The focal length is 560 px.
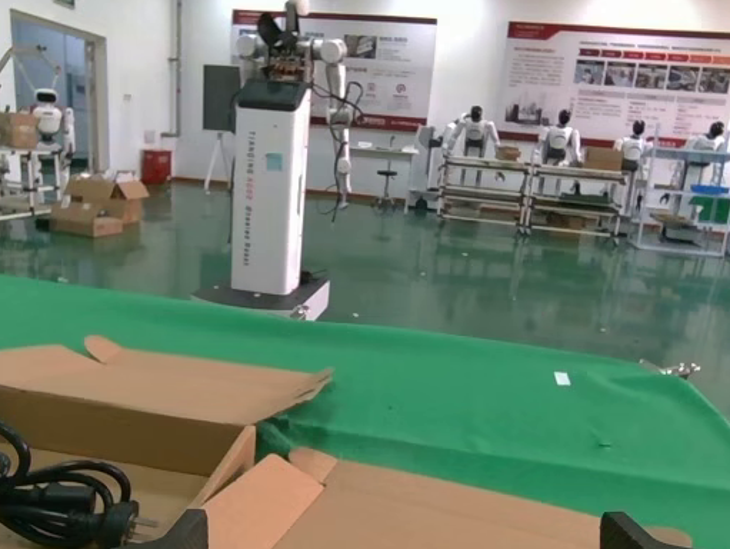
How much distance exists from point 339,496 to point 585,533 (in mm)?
185

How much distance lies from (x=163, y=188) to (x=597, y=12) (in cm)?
529.8

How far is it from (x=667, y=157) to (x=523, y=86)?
1.677 metres

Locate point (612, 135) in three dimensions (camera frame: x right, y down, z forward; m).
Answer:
(2.685, -1.512, 6.116)

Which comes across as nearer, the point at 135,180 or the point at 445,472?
the point at 445,472

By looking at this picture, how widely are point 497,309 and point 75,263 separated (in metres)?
2.928

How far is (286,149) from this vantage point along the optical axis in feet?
8.191

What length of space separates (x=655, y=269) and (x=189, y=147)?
538.4 centimetres

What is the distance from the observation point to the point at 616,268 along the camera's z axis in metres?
4.790

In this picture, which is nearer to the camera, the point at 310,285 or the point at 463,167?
the point at 310,285

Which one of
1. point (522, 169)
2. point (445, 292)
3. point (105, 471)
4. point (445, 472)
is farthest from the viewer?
point (522, 169)

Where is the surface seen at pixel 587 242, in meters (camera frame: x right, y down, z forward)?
(2.256, -0.323, 5.681)

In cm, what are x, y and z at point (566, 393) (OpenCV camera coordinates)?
(23.5, 14.0, 64.9)

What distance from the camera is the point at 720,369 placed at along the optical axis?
9.494 feet

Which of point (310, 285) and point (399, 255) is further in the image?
point (399, 255)

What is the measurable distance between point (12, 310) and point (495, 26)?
630.0cm

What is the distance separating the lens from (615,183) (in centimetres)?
571.4

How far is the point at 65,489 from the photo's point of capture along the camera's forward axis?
1.220 feet

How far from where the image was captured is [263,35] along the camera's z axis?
254.9 centimetres

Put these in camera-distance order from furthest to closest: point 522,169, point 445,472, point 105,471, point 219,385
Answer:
1. point 522,169
2. point 219,385
3. point 445,472
4. point 105,471

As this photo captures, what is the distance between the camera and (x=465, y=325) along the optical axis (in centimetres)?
326.8

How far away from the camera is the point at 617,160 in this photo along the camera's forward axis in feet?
18.499

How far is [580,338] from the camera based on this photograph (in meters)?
3.188
